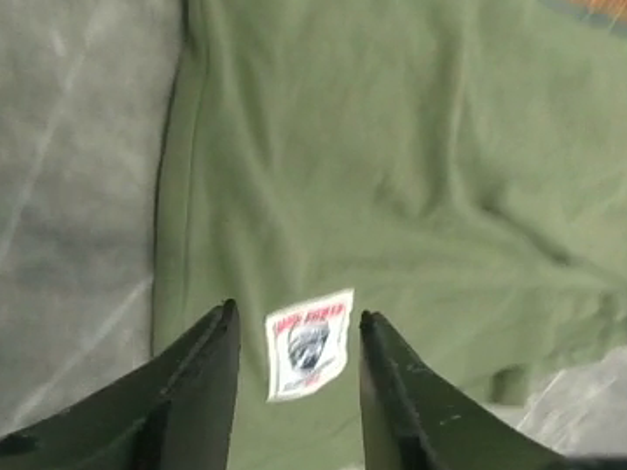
In three-dimensional space, how far apart are the spot at x=346, y=175 and the spot at x=315, y=163, in cm?
=> 1.7 cm
i need the depth for the spot at x=346, y=175
a: 16.3 cm b: 25.6 cm c: 40.3 cm
=> b
Estimate the camera's range to the spot at x=444, y=418.
a: 22.9 cm b: 14.1 cm c: 8.6 cm
=> c
How much is the distance from the spot at x=484, y=53 to the spot at x=519, y=458?
a: 11.7 cm b: 23.7 cm c: 5.8 cm d: 47.8 cm
=> b
Which one is farther, camera-wise: the spot at x=315, y=163 or the spot at x=519, y=458?
a: the spot at x=315, y=163 b: the spot at x=519, y=458
=> a
So how far is the spot at x=192, y=352 from the spot at x=444, y=418?
a: 4.6 cm b: 2.1 cm
=> a
farther from camera: the spot at x=484, y=53 or the spot at x=192, y=352?
a: the spot at x=192, y=352 b: the spot at x=484, y=53
=> b
